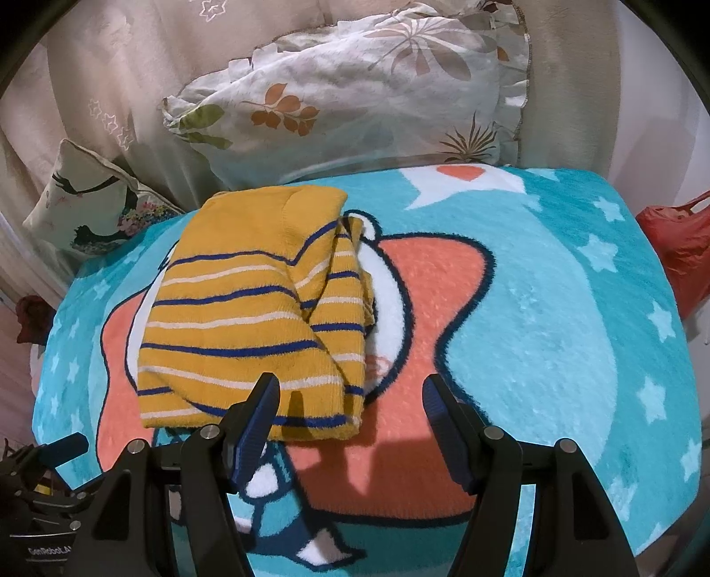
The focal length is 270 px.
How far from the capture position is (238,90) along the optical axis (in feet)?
0.74

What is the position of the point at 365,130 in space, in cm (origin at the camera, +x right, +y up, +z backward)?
(1.8, 20.5, -27.3)

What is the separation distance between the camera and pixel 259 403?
0.09 metres

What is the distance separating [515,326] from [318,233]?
16.7cm

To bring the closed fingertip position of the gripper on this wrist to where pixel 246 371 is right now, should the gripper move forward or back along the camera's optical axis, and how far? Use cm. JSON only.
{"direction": "forward", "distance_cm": 2.8}

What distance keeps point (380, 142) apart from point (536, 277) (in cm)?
23.3

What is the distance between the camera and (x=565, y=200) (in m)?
0.24

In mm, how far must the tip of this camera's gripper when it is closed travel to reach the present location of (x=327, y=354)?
23

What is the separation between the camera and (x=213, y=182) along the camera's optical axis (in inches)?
15.89

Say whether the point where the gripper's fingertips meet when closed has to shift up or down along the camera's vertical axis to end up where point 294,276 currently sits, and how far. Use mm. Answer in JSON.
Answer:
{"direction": "up", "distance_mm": 57}

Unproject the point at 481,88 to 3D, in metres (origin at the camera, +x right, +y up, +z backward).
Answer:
(0.150, 0.249, -0.212)

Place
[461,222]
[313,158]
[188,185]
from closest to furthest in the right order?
[461,222], [313,158], [188,185]

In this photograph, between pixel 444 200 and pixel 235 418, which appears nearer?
pixel 235 418

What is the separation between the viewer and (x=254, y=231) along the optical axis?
0.22m

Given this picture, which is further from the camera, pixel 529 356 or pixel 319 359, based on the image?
pixel 529 356

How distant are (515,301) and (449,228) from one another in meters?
0.10

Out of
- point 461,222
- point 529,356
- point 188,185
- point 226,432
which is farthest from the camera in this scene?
point 188,185

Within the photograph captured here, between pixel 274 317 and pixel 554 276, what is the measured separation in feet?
0.76

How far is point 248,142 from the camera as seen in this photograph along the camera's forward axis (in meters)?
0.29

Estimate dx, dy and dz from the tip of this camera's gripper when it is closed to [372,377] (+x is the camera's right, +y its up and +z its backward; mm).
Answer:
(14, -16, -64)

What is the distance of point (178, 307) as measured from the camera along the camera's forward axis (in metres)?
0.19

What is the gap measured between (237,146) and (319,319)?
280 millimetres

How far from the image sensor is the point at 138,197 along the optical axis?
0.35 meters

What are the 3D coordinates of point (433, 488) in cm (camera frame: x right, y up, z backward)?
(5.3, -11.8, -14.1)

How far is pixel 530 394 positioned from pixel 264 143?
384mm

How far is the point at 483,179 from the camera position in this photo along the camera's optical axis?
0.27m

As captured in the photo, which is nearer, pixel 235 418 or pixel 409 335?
pixel 235 418
